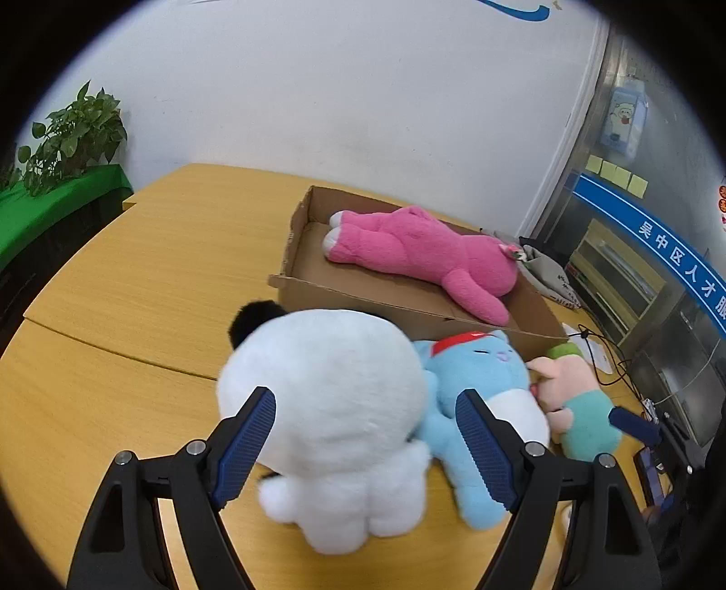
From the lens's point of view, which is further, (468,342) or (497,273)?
(497,273)

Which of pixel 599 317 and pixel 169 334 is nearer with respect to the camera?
pixel 169 334

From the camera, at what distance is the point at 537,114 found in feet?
2.25

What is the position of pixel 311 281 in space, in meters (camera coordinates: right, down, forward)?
(-0.076, -0.046, 0.399)

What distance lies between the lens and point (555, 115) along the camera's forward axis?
674 mm

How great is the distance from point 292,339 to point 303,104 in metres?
0.84

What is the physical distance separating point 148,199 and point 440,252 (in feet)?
2.15

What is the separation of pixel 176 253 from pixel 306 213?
0.25 m

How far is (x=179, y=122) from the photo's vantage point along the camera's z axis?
2.022 ft

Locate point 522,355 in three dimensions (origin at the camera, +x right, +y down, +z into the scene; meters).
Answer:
(0.239, 0.064, 0.370)

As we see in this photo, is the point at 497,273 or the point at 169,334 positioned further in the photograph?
the point at 497,273

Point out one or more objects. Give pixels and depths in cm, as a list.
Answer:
- shallow cardboard box (407, 313): 28.2 cm
- black ear (252, 319): 20.1 cm
- blue plush (471, 380): 23.4 cm
- pink plush (421, 249): 42.7 cm
- grey bag (549, 272): 75.5 cm

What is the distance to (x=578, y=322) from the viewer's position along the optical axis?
0.66 m

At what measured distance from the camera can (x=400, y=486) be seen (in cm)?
16.6

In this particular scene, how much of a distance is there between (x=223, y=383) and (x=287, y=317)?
0.07m

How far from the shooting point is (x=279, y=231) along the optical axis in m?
0.49

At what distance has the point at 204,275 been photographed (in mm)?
345

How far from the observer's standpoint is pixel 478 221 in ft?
3.25
